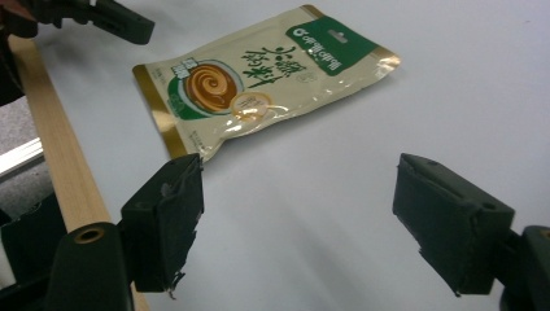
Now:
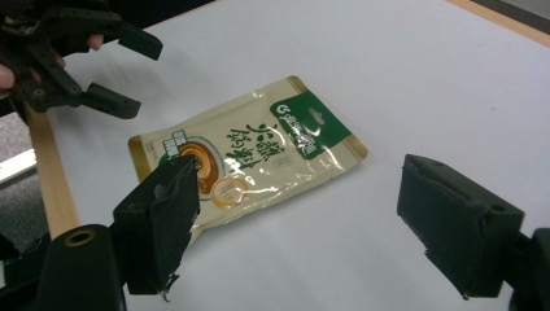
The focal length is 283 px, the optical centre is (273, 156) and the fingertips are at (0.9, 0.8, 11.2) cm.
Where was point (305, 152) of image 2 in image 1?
[328, 69]
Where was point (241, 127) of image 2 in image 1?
[257, 49]
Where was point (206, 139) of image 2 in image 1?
[220, 60]
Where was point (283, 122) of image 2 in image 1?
[301, 43]
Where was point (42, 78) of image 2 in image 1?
out of view
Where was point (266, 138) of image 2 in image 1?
[285, 58]
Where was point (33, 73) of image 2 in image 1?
out of view
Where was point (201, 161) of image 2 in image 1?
[216, 80]
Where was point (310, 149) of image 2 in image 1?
[334, 66]
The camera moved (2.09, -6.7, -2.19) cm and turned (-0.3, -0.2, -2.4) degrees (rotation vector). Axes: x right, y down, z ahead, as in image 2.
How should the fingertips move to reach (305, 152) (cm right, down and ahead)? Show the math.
Match in image 1: (328, 69)
Lens distortion: small
Corrected for the turn = (328, 69) rotated by (0.3, 0.2, 2.4) degrees = (333, 70)
Disparity in y = 70 - 152 = -82 px
Pixels from centre = 70 - 156 = -86 px
Depth = (focal length * move down - pixels from centre * move ahead) / disparity = (283 * (-6.7) - (-86) * (-2.19)) / (-82) = (-1896.1 - 188.34) / (-82) = -2084.44 / (-82) = 25.4 cm
Right of the camera = (x - centre x) * depth / focal length = (305 - 273) * 25.4 / 283 = 2.9 cm
Down from the camera = (y - centre y) * depth / focal length = (152 - 156) * 25.4 / 283 = -0.4 cm
From the fingertips = (right, down, depth) - fingertips = (2.9, -0.4, 25.4) - (0.9, 0.8, 11.2) = (2.0, -1.2, 14.2) cm
Would closing now pinch that exact spot? no
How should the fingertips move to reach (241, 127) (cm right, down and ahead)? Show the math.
Match in image 1: (257, 49)
Lens distortion: small
Corrected for the turn = (257, 49) rotated by (0.3, 0.2, 2.4) degrees = (262, 47)
Disparity in y = 47 - 127 = -80 px
Pixels from centre = 47 - 156 = -109 px
Depth = (focal length * move down - pixels from centre * move ahead) / disparity = (283 * (-6.7) - (-109) * (-2.19)) / (-80) = (-1896.1 - 238.71) / (-80) = -2134.81 / (-80) = 26.7 cm
Right of the camera = (x - centre x) * depth / focal length = (241 - 273) * 26.7 / 283 = -3.0 cm
Down from the camera = (y - centre y) * depth / focal length = (127 - 156) * 26.7 / 283 = -2.7 cm
From the fingertips = (right, down, depth) - fingertips = (-3.0, -2.7, 26.7) - (0.9, 0.8, 11.2) = (-3.9, -3.5, 15.5) cm
Would closing now pinch that exact spot? no
